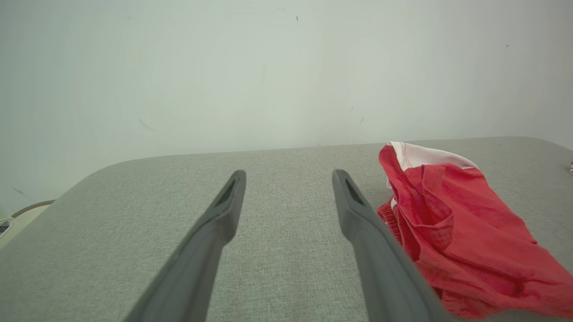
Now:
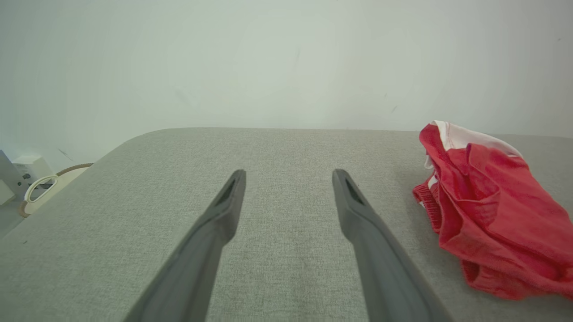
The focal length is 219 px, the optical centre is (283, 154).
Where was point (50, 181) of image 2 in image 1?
[5, 224]
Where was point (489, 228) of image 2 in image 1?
[446, 250]
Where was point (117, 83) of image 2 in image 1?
[73, 114]
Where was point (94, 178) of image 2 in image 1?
[46, 226]
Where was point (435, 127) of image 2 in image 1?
[391, 147]
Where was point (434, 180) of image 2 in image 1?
[394, 201]
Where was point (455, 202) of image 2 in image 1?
[413, 227]
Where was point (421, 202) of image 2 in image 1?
[386, 222]
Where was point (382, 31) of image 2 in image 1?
[341, 49]
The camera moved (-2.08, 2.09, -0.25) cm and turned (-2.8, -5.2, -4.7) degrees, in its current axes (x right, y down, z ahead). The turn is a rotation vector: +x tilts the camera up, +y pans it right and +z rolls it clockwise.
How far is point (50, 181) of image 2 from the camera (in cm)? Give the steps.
In image 1: (5, 224)
Lens distortion: too large to triangulate
Estimated depth ~ 56.3 cm
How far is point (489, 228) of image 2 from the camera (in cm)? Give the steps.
In image 1: (446, 250)
Lens distortion: too large to triangulate
Estimated depth ~ 15.5 cm
